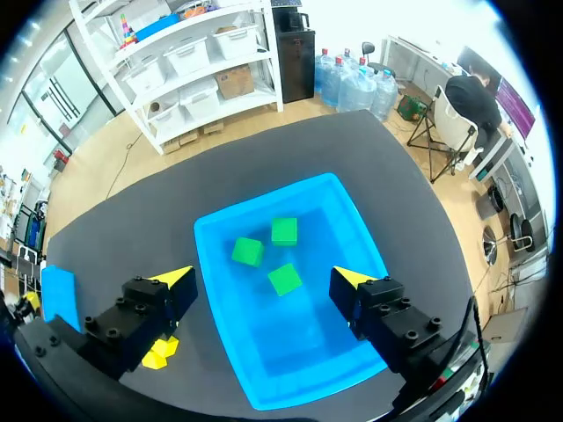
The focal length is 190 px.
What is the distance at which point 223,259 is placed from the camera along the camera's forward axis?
230mm

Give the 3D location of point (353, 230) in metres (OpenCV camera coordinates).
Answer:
(0.089, 0.027, 0.185)

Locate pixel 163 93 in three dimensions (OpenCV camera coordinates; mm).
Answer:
(-740, -772, 952)

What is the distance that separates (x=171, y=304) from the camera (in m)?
0.079

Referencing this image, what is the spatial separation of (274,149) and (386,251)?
0.816 feet

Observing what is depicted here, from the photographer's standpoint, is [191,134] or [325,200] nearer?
[325,200]

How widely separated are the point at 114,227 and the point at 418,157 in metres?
1.796

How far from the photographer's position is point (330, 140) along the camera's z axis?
319 millimetres

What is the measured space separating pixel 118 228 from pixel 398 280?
511mm

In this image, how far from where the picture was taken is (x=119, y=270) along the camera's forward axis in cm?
25.0

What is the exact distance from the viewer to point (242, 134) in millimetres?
1391

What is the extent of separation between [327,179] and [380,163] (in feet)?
0.558

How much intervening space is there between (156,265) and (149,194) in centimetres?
14.5

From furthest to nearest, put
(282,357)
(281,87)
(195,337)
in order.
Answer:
1. (281,87)
2. (195,337)
3. (282,357)

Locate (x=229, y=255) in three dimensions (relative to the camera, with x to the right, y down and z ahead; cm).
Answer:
(-5.6, 6.8, 24.1)

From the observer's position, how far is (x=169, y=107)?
110.1cm

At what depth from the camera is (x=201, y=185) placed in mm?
306

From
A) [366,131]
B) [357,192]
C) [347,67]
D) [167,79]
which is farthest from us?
[347,67]

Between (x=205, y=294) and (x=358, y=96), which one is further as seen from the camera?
(x=358, y=96)

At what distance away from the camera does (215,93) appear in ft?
3.726

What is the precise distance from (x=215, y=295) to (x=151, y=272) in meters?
0.167

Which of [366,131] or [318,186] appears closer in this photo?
[318,186]

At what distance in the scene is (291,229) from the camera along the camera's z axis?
215 mm
